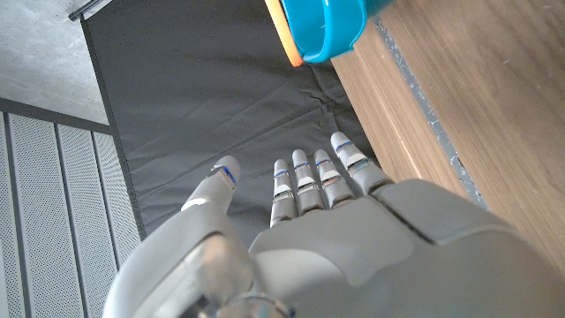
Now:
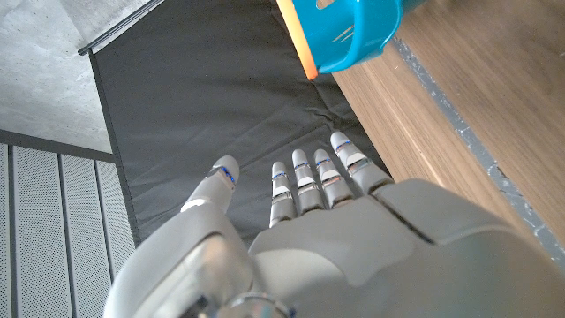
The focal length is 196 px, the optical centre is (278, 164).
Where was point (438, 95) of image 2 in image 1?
[415, 88]
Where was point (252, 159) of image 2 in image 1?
[247, 138]
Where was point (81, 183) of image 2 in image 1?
[79, 154]
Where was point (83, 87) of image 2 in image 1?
[76, 54]
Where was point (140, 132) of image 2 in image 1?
[136, 105]
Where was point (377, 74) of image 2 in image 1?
[367, 61]
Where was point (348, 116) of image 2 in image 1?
[341, 100]
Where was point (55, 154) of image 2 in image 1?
[51, 123]
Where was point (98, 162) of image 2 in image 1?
[95, 133]
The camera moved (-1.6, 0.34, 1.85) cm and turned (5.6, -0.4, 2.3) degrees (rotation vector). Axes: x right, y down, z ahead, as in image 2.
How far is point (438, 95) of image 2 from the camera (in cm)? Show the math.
Match in image 1: (415, 88)
Lens distortion: small, but non-square pixels can throw off triangulation
Estimated depth ~ 20.3 cm
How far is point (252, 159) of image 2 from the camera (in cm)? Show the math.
Match in image 1: (247, 138)
Lens distortion: small
Corrected for the turn = (247, 138) rotated by (-5.6, 0.4, -2.3) degrees = (248, 159)
Parallax in x = 248 - 252 = -4 px, too small to triangulate
Estimated depth ~ 57.9 cm
